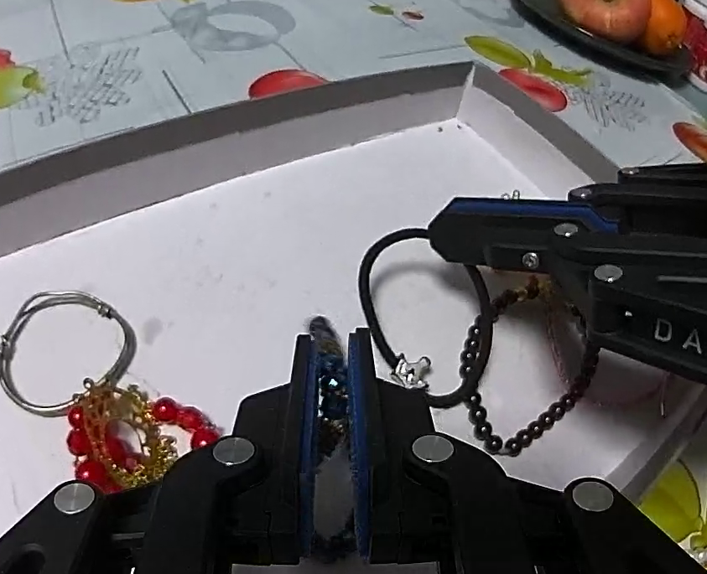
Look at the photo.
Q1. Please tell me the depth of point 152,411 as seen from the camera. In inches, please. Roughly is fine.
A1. approx. 6 inches

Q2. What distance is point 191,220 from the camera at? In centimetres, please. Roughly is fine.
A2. approx. 20 centimetres

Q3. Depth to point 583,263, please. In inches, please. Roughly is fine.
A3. approx. 5 inches

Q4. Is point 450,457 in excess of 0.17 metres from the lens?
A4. no

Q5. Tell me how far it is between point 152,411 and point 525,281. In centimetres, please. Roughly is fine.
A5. approx. 15 centimetres

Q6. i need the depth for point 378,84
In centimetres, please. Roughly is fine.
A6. approx. 23 centimetres

